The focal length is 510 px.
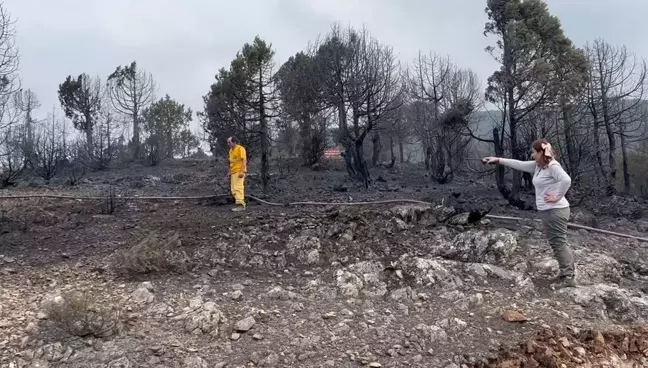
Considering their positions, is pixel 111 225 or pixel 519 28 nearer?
pixel 111 225

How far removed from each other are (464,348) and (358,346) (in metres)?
0.95

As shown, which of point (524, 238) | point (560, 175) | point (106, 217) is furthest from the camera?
point (106, 217)

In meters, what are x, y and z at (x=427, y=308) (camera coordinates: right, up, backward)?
(1.07, -1.29, -5.30)

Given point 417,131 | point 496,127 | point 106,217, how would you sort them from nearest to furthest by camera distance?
1. point 106,217
2. point 496,127
3. point 417,131

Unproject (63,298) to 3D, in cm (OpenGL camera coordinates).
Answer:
(-252, -111, -496)

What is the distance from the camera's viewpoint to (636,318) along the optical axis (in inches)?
206

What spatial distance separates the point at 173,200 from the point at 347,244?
4.63 m

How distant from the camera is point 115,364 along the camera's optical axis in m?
4.21

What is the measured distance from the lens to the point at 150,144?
2422 cm

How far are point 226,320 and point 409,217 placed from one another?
3.60 m

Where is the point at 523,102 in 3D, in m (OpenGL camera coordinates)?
(4.18, 1.71, -10.74)

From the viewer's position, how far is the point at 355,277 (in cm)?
583

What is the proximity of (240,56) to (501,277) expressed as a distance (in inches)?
340

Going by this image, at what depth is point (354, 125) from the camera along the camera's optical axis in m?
14.0

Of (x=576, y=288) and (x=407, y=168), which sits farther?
(x=407, y=168)

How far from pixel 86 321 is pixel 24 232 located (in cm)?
364

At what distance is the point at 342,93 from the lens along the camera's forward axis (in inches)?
548

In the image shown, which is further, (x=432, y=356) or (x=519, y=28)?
(x=519, y=28)

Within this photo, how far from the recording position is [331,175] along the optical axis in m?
16.9

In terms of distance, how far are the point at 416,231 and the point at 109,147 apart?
18.8 metres

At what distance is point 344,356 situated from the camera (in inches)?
174

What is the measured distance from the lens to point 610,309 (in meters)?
5.32
